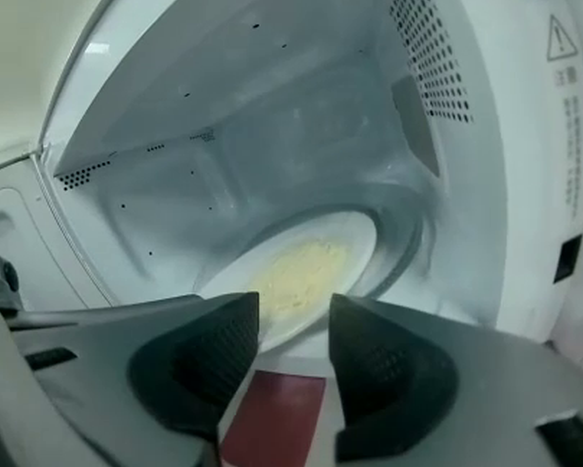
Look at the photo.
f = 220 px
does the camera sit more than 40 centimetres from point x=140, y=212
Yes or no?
No.

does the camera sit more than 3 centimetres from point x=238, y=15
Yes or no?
Yes.

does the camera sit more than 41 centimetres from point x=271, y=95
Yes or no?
No.

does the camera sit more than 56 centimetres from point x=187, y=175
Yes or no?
No.

